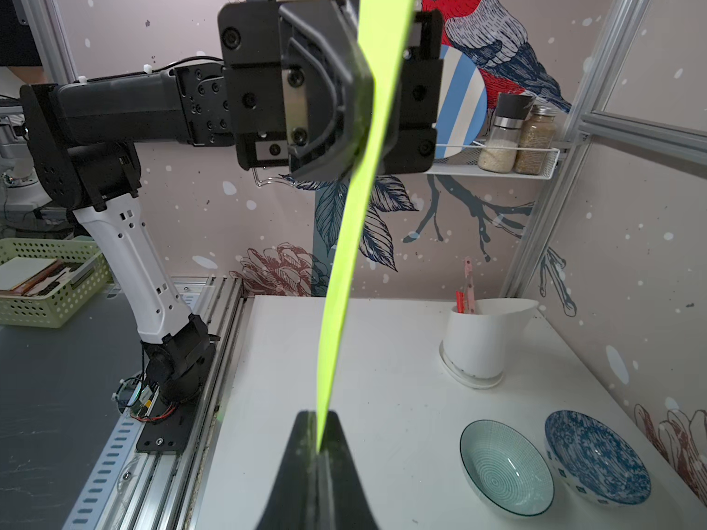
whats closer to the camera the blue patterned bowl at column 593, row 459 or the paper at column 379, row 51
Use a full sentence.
Measured from the camera, the closer of the blue patterned bowl at column 593, row 459 and the paper at column 379, row 51 is the paper.

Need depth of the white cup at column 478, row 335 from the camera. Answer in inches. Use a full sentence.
From the viewpoint of this photo, the white cup at column 478, row 335 is 20.8 inches away.

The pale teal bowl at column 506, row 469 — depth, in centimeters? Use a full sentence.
The camera sees the pale teal bowl at column 506, row 469 at a depth of 44.2 centimeters.

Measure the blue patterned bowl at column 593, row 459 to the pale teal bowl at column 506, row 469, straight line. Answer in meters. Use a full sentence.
The distance of the blue patterned bowl at column 593, row 459 from the pale teal bowl at column 506, row 469 is about 0.151 meters.

